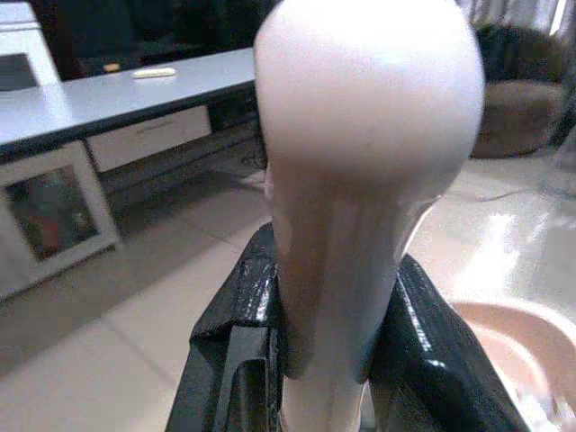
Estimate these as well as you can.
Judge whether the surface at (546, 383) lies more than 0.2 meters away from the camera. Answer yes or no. yes
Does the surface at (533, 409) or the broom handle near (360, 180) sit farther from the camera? surface at (533, 409)
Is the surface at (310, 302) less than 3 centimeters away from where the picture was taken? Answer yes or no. no
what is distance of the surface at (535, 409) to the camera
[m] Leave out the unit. 0.445
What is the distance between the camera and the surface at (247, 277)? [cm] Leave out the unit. 6.8
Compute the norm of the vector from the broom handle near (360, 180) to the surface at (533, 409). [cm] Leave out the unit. 53.8
